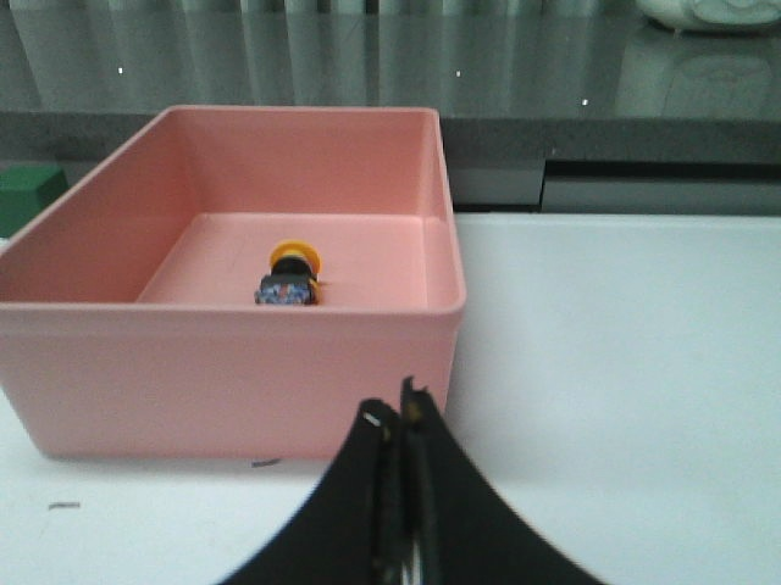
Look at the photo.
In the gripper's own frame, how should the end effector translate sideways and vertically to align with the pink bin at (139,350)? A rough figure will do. Left by 12 cm / down by 6 cm.
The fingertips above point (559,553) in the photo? Yes.
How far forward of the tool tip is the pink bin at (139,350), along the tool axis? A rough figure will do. 16 cm.
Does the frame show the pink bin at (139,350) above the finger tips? Yes.
